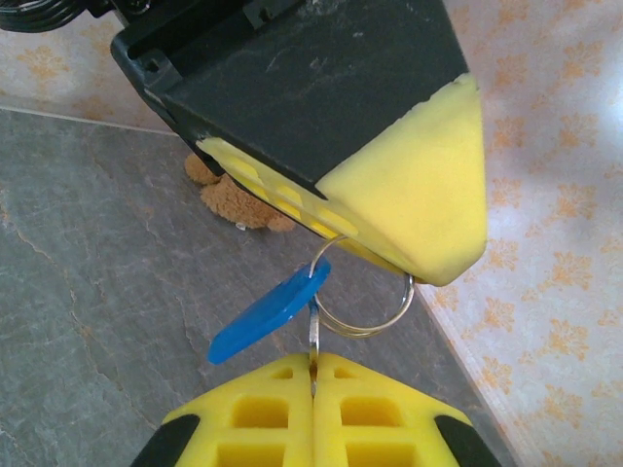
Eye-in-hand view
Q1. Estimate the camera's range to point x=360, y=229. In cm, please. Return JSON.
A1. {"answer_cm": 7.2}

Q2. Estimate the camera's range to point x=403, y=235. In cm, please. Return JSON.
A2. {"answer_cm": 7.2}

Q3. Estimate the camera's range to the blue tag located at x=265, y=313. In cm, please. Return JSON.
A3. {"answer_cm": 9.7}

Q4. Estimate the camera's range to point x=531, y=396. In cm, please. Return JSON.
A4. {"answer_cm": 55.1}

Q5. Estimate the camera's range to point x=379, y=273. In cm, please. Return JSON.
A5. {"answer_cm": 66.8}

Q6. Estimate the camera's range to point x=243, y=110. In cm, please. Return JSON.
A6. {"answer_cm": 6.8}

